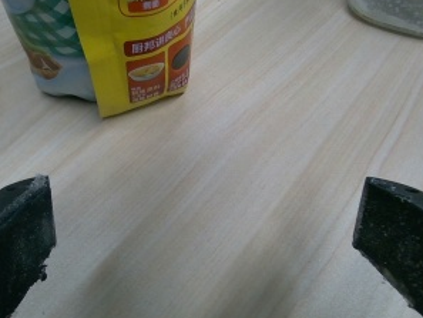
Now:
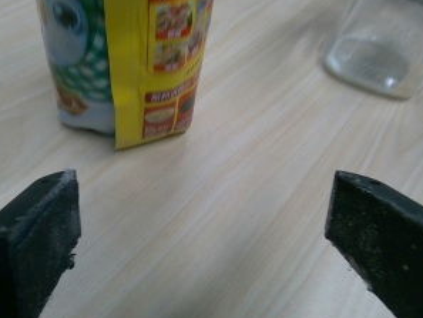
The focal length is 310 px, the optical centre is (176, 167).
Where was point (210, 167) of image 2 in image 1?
[212, 132]
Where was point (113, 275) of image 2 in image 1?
[100, 262]
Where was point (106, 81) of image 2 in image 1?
[71, 29]
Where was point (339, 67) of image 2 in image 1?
[367, 7]
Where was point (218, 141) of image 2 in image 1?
[222, 102]
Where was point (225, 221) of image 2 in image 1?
[231, 194]
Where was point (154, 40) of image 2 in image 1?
out of view
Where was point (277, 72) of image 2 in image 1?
[291, 18]
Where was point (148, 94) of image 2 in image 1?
[128, 44]
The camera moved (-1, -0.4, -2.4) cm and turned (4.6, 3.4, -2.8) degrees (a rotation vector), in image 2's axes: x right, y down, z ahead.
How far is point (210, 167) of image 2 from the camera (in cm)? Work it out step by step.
Same point in image 1: (212, 132)
Lens distortion: small
With the camera's turn undone = (212, 132) rotated by (-4.6, -3.4, 2.8) degrees = (194, 158)
Parallax in x = 194 - 210 = -16 px
Pixels from centre = 194 - 176 = 18 px
Depth = (focal length · move right - pixels from centre · move ahead) / parallax = (310 · (-1) - 18 · (-2.4)) / (-16) = (-310 - (-43.2)) / (-16) = -266.8 / (-16) = 16.7 cm
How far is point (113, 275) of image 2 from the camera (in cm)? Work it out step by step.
Same point in image 1: (100, 262)
Lens distortion: small
With the camera's turn undone = (100, 262) rotated by (-4.6, -3.4, 2.8) degrees = (72, 287)
Parallax in x = 72 - 113 = -41 px
Pixels from centre = 72 - 176 = -104 px
Depth = (focal length · move right - pixels from centre · move ahead) / parallax = (310 · (-1) - (-104) · (-2.4)) / (-41) = (-310 - 249.6) / (-41) = -559.6 / (-41) = 13.6 cm
